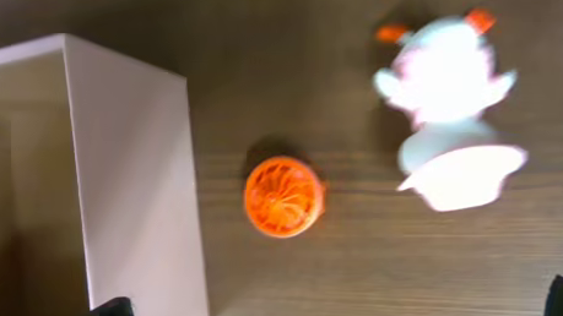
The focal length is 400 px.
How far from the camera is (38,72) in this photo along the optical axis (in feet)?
0.867

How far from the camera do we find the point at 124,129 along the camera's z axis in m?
0.250

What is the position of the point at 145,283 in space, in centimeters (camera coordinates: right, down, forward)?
(-8.1, 7.6, 24.5)

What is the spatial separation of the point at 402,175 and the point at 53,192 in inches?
11.63

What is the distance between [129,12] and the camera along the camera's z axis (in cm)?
34.0

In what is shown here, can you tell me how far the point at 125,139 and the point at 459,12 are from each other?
222 mm

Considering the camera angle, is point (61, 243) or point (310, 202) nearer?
point (310, 202)

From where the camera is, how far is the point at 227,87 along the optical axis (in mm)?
304

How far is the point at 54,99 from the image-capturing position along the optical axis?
1.095 ft

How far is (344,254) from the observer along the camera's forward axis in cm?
26.7

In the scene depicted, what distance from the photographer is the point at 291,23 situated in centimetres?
28.8

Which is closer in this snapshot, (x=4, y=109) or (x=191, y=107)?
(x=191, y=107)

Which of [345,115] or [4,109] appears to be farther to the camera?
[4,109]

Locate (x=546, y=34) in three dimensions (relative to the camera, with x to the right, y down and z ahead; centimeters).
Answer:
(16.0, -7.5, 22.7)

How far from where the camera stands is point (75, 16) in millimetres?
361

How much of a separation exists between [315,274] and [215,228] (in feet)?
0.276

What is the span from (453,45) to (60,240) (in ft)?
1.126

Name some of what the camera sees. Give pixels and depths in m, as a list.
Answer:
- white toy (448,114): 0.209 m
